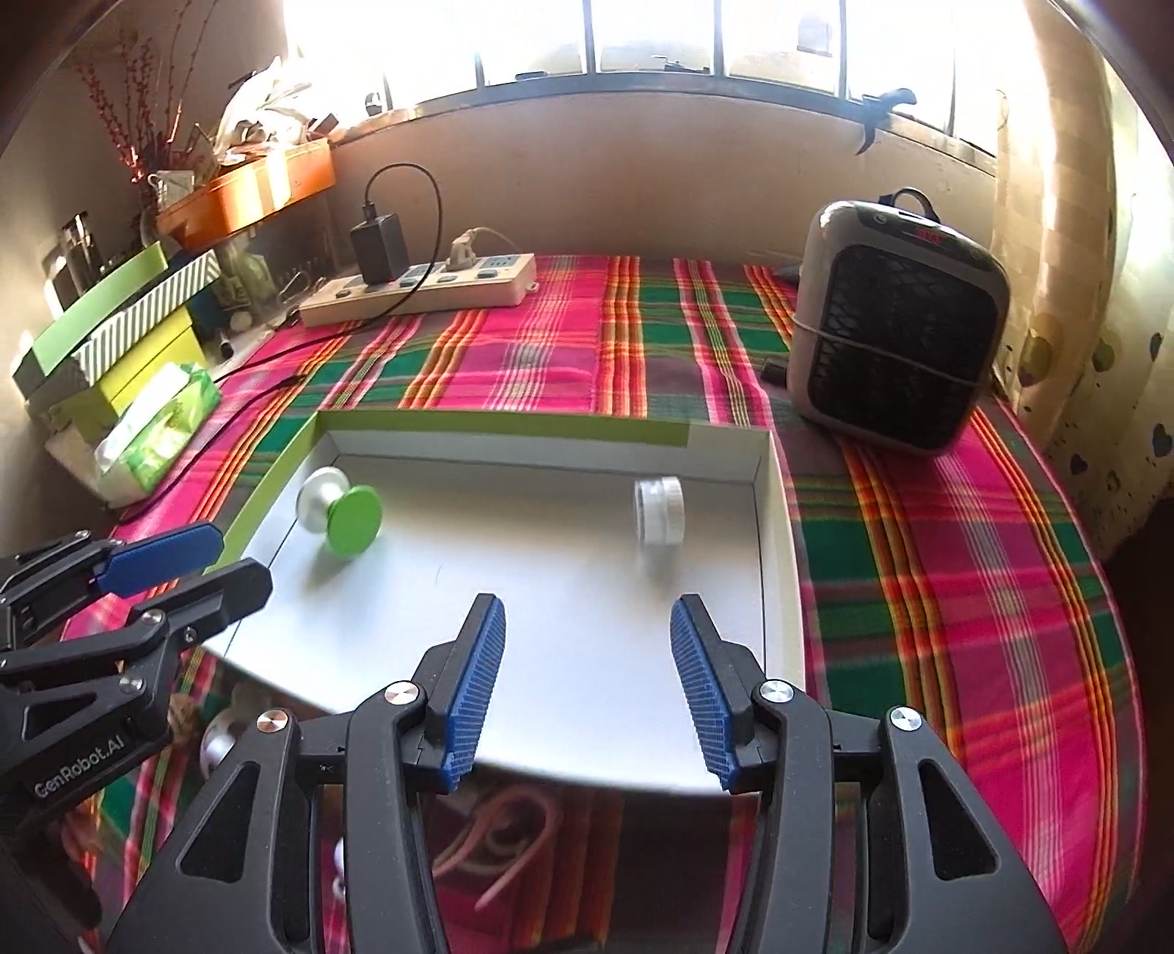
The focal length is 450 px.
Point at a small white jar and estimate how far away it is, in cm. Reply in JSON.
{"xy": [658, 509], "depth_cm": 17.5}
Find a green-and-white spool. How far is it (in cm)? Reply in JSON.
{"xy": [340, 509], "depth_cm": 17.7}
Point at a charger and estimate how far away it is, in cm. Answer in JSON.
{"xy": [381, 251], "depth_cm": 35.8}
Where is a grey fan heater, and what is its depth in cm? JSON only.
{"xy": [899, 330], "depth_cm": 17.0}
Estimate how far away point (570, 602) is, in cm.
17.5
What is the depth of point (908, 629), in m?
0.15
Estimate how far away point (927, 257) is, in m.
0.14
